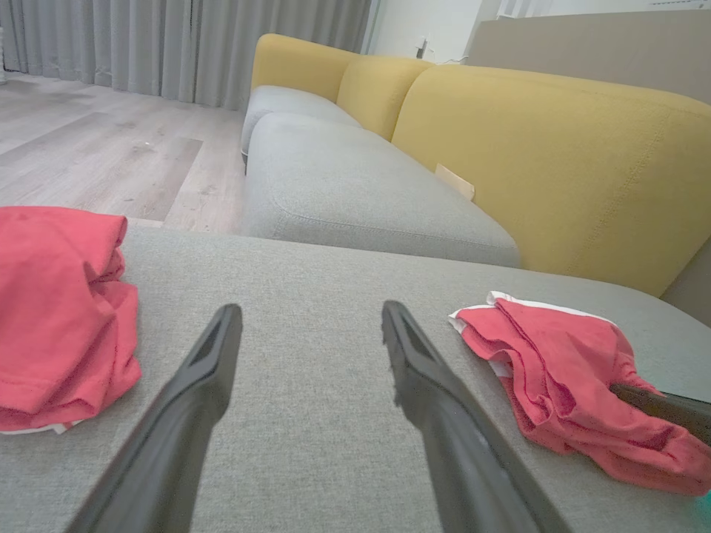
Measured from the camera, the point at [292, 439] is 20.2 cm away.
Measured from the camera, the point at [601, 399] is 25.1 cm away.
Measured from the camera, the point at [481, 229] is 78.4 cm away.
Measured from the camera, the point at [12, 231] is 19.4 cm away.
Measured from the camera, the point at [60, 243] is 19.0 cm away.
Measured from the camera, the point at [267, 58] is 258.3 cm away.
